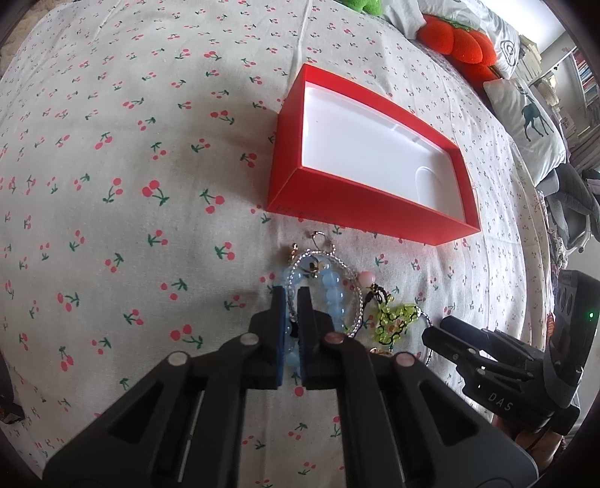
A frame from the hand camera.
Question: Can you tell how far the spot at pixel (91,226) is from the camera (cm)? Round it. Don't use digits.
Answer: Ten centimetres

Question: Which one is closer up, the spot at pixel (195,381) or the spot at pixel (347,233)?
Answer: The spot at pixel (195,381)

Question: How far from the spot at pixel (195,381) is the spot at pixel (347,233) (cm)? Round it. Don't use digits.
Answer: Fourteen centimetres

